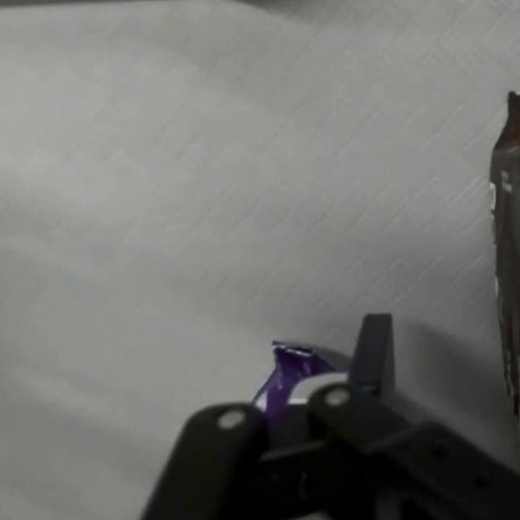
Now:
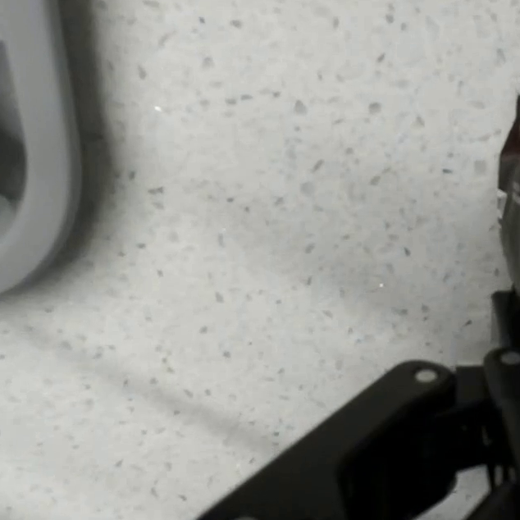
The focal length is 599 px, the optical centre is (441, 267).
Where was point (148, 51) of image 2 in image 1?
out of view
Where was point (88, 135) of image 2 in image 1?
out of view
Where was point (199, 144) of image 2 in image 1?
out of view
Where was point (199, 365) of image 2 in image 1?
out of view
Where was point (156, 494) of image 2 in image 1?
out of view
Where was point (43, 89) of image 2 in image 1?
out of view
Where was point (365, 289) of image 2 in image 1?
out of view
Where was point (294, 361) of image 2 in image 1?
out of view
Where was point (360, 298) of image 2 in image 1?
out of view
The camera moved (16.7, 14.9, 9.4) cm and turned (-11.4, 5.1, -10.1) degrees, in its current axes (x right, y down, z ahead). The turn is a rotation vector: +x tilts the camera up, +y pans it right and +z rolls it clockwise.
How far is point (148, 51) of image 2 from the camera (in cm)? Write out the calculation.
In image 1: out of view, so can't triangulate
Depth by eye ≈ 14.9 cm
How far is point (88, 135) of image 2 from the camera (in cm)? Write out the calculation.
In image 1: out of view, so can't triangulate
Depth by eye ≈ 15.9 cm
